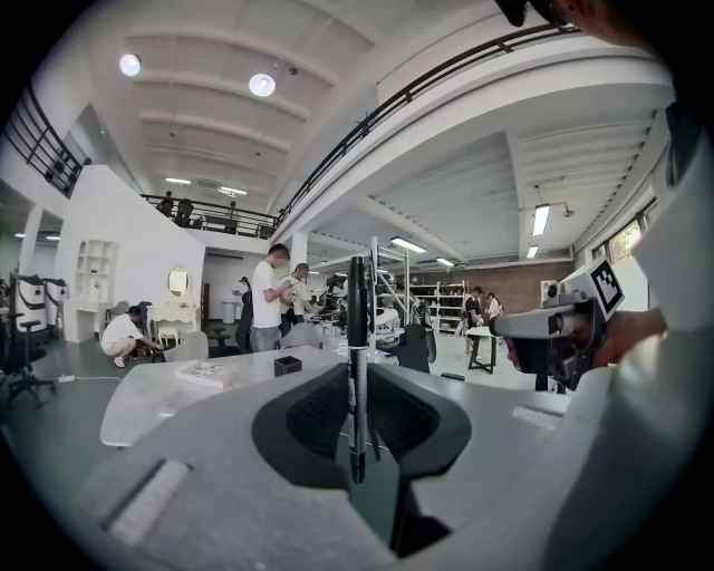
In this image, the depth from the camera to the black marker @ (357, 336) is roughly 0.100 meters.
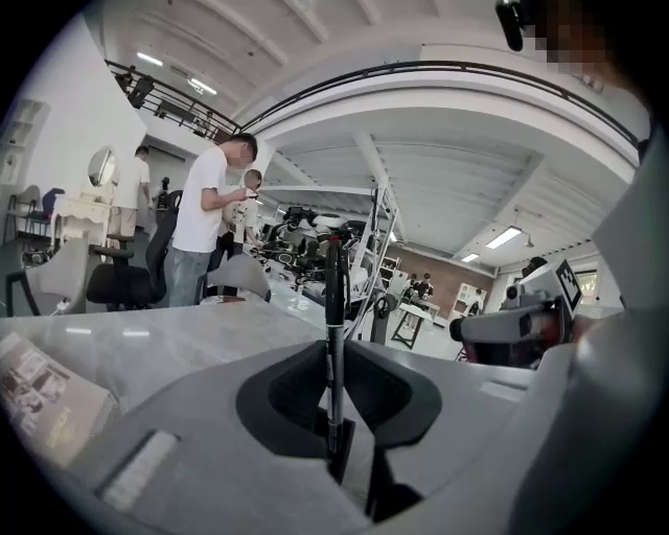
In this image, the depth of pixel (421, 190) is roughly 2.563 meters.
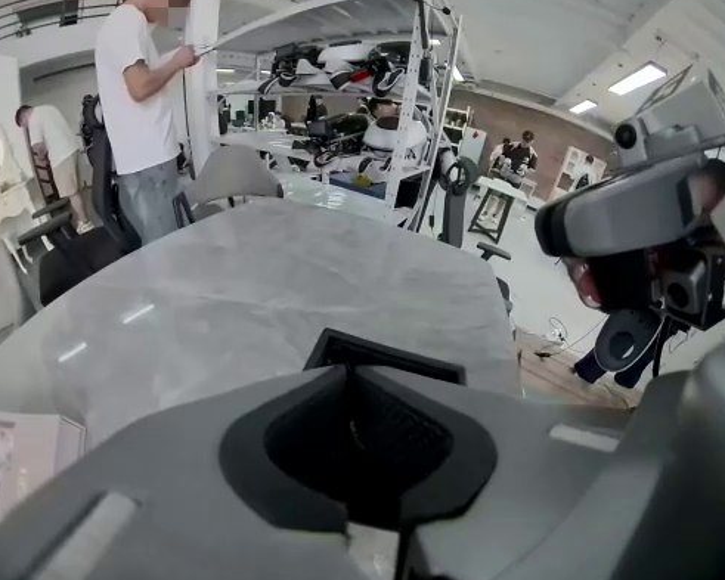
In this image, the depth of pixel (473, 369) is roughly 0.269 meters.
